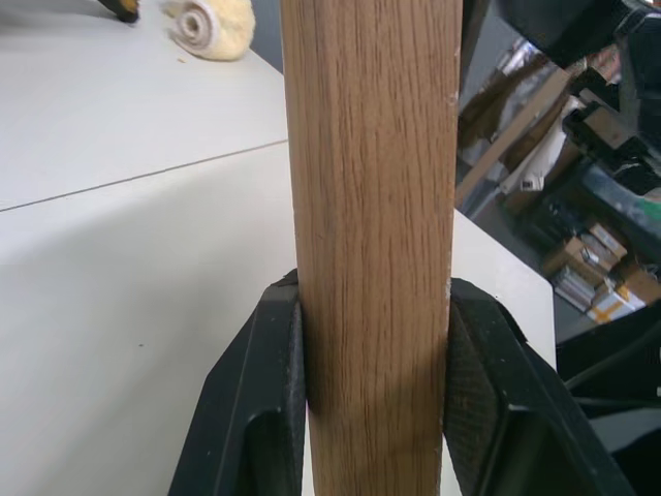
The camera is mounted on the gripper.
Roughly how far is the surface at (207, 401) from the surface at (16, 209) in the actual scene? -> 24 centimeters
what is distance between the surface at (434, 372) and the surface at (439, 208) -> 3 centimeters
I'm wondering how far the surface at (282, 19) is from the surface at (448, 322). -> 7 centimeters
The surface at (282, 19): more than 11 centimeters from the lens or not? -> no
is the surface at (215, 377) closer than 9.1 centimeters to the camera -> yes
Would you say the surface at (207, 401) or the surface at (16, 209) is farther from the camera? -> the surface at (16, 209)
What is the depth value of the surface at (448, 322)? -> 8 centimeters
